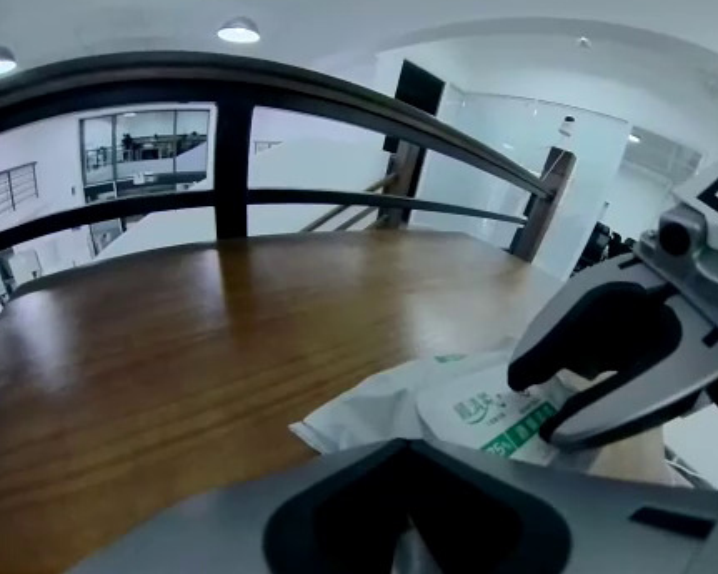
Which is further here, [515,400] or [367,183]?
[367,183]

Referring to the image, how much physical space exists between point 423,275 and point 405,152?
7.467ft

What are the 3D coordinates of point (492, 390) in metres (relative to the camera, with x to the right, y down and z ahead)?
(0.075, 0.058, 0.122)

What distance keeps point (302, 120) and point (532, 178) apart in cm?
420.3

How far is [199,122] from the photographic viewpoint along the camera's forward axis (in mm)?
5002

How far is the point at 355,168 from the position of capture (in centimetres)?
218.9

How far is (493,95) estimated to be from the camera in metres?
3.074

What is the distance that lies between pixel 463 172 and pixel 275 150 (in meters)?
2.912

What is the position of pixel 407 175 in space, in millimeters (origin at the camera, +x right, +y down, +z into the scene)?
(447, -1106, 2370)

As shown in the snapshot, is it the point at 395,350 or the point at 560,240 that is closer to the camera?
the point at 395,350

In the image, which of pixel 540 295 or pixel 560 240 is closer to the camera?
pixel 540 295

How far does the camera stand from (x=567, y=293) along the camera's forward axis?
0.122m

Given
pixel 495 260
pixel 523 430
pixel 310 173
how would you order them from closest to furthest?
pixel 523 430, pixel 495 260, pixel 310 173

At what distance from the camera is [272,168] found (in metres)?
1.793

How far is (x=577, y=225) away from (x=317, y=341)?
359.3 centimetres

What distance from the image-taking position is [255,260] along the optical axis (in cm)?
33.7

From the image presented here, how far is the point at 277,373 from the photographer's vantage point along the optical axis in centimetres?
17.7

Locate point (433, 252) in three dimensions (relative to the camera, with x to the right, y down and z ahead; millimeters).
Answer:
(150, -73, 494)

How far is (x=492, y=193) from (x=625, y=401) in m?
3.958

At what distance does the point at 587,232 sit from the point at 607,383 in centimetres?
355.0

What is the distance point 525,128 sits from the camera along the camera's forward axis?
280.9 cm

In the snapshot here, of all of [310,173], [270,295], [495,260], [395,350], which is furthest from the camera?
[310,173]

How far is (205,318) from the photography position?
21.9 cm
